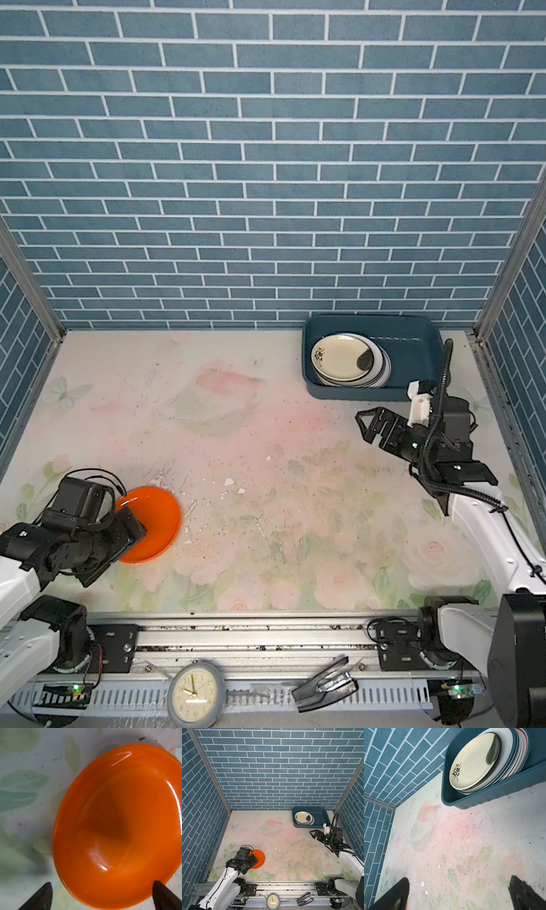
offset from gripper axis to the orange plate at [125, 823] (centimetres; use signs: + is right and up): [2.4, 3.4]
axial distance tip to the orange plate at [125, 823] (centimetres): 3.8
